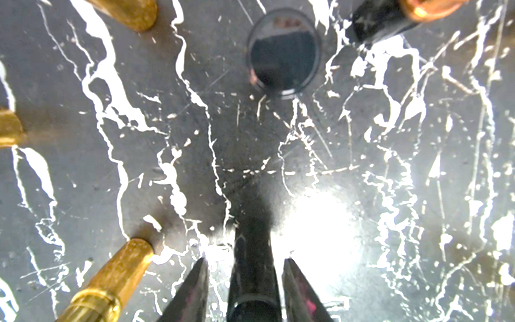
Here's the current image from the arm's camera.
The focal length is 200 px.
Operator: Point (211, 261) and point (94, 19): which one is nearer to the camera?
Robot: point (94, 19)
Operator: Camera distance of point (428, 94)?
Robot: 9.6 cm
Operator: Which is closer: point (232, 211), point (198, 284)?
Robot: point (198, 284)
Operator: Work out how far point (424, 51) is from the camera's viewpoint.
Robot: 9.2 cm
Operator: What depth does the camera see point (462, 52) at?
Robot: 9.3 cm
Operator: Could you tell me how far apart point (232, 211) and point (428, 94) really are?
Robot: 11.0 cm
